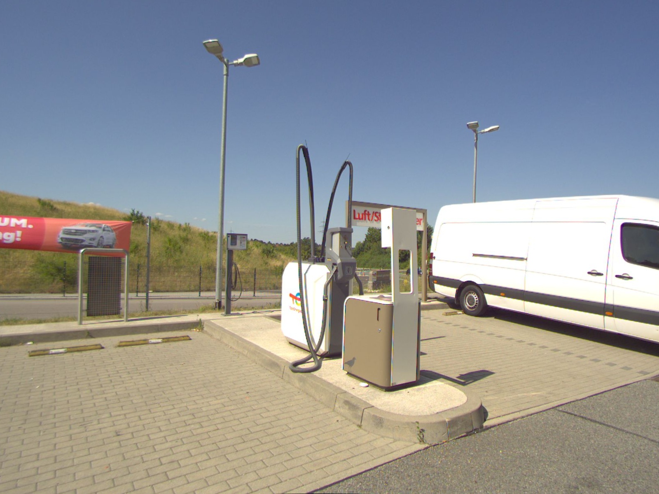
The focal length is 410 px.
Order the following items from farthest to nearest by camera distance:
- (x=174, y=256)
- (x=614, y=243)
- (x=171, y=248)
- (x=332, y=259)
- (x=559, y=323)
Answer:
(x=171, y=248), (x=174, y=256), (x=559, y=323), (x=614, y=243), (x=332, y=259)

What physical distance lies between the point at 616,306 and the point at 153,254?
95.4ft

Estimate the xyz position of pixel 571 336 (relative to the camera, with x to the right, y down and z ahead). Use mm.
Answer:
(4371, 1561, 7384)

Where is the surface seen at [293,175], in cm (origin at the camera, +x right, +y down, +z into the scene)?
(-44, -83, 490)

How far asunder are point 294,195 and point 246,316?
307 centimetres

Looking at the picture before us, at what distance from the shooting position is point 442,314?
9.16 m

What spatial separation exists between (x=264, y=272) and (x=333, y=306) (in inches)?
1269

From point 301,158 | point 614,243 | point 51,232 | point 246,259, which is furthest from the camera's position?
point 246,259

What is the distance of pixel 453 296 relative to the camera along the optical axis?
10039 mm

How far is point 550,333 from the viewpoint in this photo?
25.4 feet

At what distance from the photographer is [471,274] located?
372 inches

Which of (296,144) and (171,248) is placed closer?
(296,144)

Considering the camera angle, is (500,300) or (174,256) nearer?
(500,300)

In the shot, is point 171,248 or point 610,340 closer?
point 610,340

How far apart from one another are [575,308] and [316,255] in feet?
17.1

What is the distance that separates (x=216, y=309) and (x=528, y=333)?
233 inches

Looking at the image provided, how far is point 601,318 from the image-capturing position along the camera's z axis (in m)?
6.97

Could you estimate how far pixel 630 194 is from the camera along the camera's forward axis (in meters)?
6.86

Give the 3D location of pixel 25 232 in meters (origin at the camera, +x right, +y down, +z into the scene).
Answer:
(-5.32, -0.24, 7.03)

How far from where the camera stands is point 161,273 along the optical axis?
91.9 ft

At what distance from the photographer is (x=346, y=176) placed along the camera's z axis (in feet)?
18.5

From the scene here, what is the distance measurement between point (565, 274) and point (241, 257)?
31.1 metres

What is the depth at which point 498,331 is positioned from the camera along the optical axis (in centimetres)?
764
